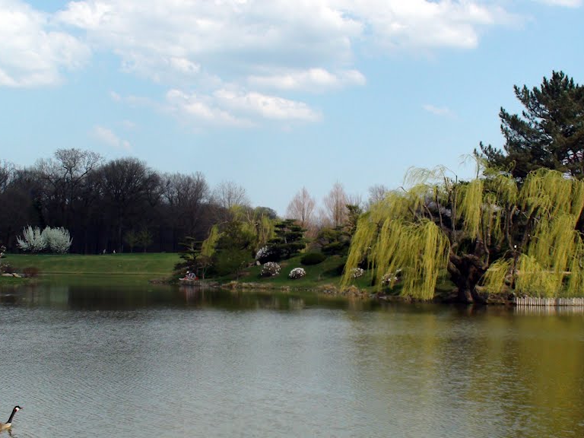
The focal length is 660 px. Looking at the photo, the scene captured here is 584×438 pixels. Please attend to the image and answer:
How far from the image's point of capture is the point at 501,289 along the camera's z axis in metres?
37.1

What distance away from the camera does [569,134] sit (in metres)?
54.4

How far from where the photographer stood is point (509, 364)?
1915 cm

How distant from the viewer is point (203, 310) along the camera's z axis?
33.6 meters

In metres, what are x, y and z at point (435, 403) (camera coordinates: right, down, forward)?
(3.14, 4.04, 14.54)

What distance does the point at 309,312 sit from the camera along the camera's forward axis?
1320 inches

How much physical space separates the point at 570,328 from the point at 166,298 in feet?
78.4

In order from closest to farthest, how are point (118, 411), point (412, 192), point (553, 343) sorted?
point (118, 411)
point (553, 343)
point (412, 192)

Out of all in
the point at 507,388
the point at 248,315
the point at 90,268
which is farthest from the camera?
the point at 90,268

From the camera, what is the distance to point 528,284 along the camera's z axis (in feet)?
117

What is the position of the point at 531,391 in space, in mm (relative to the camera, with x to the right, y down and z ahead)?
(5722, 4111, 15876)

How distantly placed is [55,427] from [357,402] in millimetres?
6286

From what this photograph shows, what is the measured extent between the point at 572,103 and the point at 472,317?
95.6ft

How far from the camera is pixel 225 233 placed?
58474 mm

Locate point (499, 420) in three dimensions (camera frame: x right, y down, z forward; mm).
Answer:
(4127, 4024, 13248)

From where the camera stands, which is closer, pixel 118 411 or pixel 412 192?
pixel 118 411

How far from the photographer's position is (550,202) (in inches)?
1472

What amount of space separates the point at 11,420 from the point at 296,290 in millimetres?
37410

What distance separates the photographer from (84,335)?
77.8 feet

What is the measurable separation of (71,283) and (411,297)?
29789mm

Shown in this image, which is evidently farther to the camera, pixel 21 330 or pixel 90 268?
pixel 90 268

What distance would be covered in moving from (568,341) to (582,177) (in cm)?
2894

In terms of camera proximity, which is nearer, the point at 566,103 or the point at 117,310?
the point at 117,310
